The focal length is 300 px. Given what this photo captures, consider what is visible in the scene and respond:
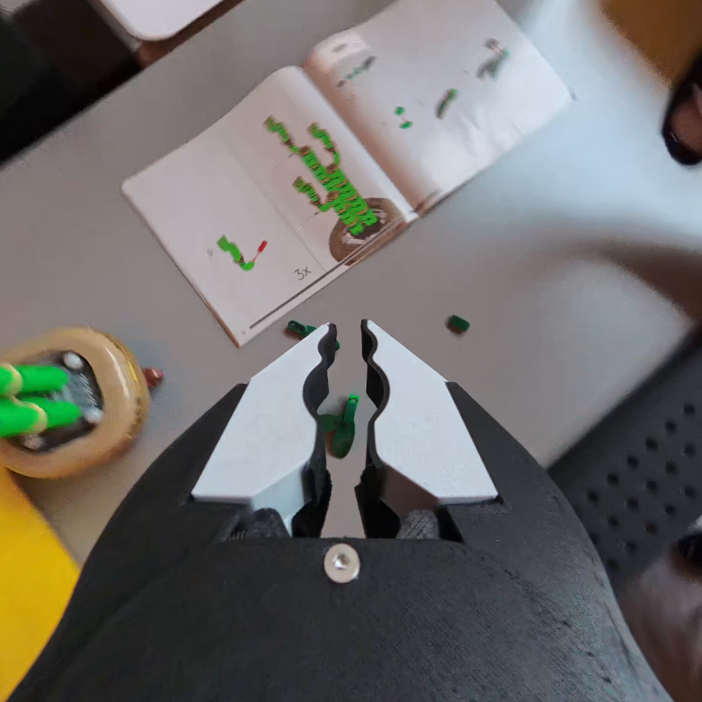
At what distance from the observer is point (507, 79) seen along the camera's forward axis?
0.286 metres

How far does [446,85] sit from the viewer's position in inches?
11.17

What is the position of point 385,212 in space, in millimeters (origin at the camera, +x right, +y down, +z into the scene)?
(30, -121, 266)

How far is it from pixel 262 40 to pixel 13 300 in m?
0.318

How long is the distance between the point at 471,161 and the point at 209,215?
240 millimetres

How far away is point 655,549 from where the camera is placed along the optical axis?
0.771 feet

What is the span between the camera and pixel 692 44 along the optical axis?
0.966 ft

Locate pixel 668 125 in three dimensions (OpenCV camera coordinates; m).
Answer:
(0.213, -0.151, 0.203)

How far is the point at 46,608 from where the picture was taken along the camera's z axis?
0.653 feet

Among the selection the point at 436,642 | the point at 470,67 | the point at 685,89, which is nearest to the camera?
the point at 436,642

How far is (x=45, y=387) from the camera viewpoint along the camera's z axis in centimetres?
18.7

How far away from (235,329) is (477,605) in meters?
0.249

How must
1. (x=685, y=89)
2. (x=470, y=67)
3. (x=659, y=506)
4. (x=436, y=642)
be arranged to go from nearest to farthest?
(x=436, y=642) < (x=685, y=89) < (x=659, y=506) < (x=470, y=67)

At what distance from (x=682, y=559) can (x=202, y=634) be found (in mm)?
398

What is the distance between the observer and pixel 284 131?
0.269 meters

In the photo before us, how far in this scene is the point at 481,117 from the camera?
0.283 metres

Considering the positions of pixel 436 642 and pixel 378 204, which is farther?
pixel 378 204

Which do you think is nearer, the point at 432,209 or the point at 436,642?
the point at 436,642

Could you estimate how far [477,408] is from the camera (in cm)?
8.6

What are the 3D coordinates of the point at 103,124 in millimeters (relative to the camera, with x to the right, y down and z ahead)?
(-220, -201, 271)

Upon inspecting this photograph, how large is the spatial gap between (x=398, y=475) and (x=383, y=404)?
0.024 m

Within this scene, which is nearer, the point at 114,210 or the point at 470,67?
the point at 114,210

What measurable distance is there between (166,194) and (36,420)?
0.201m
